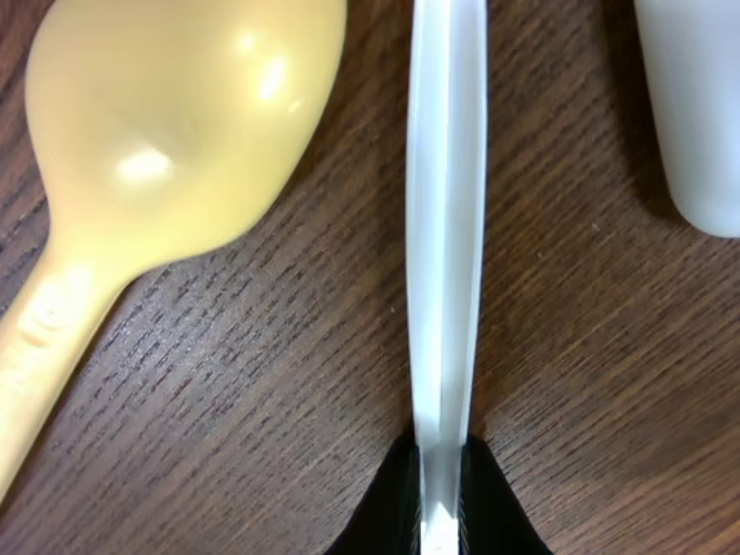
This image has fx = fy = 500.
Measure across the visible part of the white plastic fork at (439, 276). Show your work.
Actual span ~ 1.2 cm
Endpoints: (407, 276), (479, 278)
Apparent span = sqrt((479 - 407)**2 + (278 - 276)**2) = 72 px
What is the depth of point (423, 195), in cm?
7.6
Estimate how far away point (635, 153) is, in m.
0.077
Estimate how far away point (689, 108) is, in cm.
7.0
